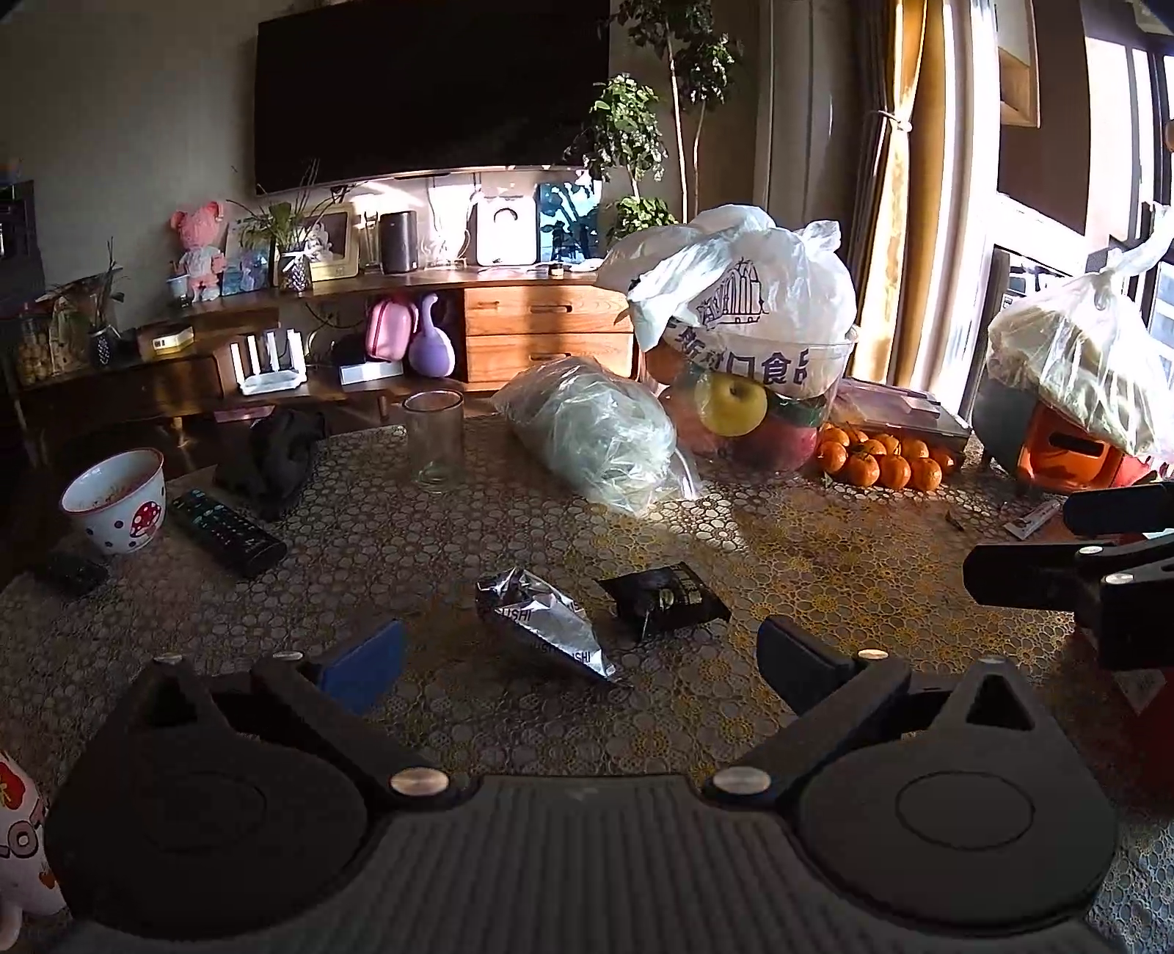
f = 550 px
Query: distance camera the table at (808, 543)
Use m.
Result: Estimated at 0.416 meters.
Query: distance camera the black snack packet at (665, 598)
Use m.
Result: Estimated at 0.317 meters.
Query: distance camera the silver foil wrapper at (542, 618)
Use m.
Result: Estimated at 0.272 meters.
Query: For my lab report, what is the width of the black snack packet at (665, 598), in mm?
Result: roughly 41 millimeters
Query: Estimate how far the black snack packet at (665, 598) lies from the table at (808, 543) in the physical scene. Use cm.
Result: Somewhere around 16.7 centimeters.
